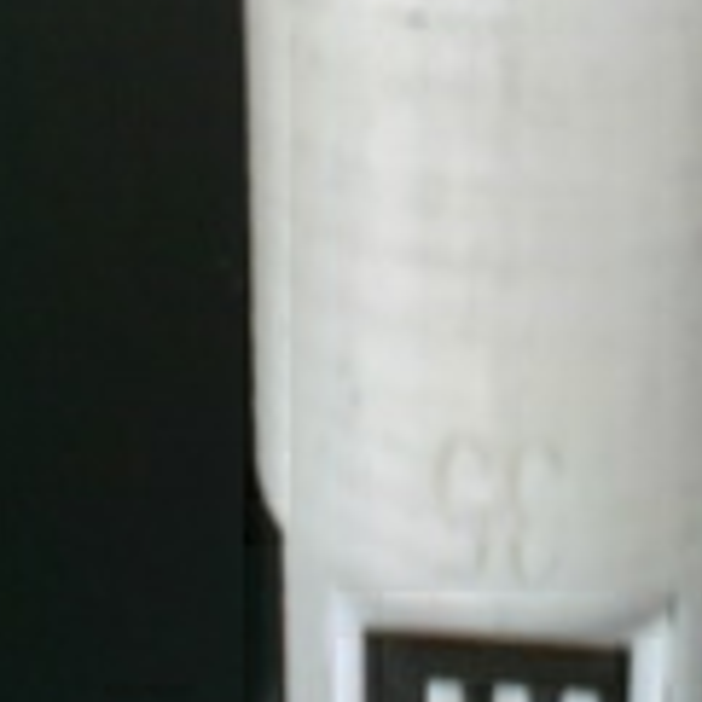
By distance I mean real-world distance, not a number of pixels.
Q: The spot at pixel 153,641 from the spot at pixel 205,577, distance? Tell me briefly.
A: Somewhere around 16 millimeters.
Q: Using depth, how far is the spot at pixel 118,339 from the spot at pixel 142,26? Tell me briefly.
A: Somewhere around 29 millimeters.
Q: How far is the spot at pixel 159,55 from where the picture was taken? Tell me briefly.
A: Its depth is about 130 millimeters.
